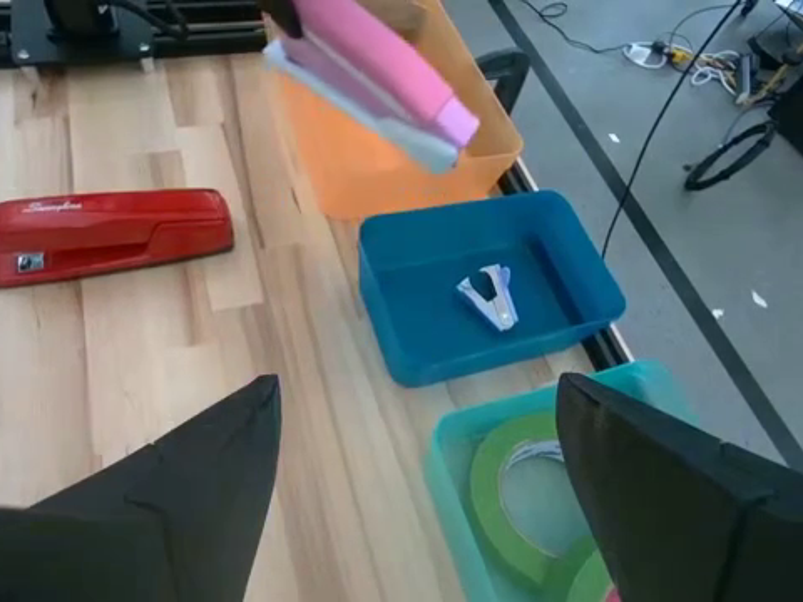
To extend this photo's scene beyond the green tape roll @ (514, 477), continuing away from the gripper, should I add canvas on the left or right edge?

right

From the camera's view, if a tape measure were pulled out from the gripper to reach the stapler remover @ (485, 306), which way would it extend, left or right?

right

